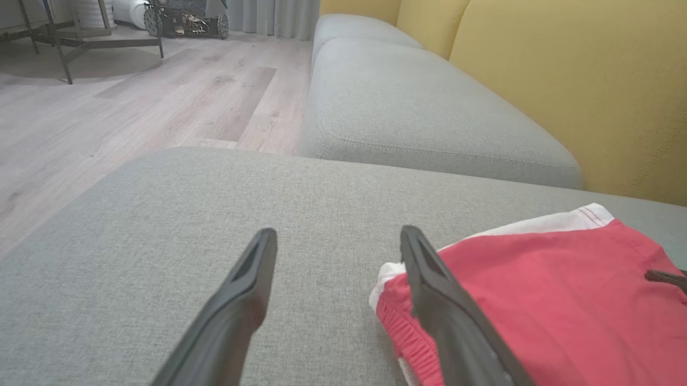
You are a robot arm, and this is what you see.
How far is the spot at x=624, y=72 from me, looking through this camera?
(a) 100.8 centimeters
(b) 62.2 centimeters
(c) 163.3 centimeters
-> b
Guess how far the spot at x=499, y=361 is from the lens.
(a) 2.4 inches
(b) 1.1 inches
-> a
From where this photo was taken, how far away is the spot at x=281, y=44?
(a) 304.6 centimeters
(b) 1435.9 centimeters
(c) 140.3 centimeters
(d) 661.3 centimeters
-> a
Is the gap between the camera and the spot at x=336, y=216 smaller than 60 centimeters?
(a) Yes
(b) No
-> a
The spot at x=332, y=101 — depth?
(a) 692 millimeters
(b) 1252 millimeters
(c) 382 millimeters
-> a
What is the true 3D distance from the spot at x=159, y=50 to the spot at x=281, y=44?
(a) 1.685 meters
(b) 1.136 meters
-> b
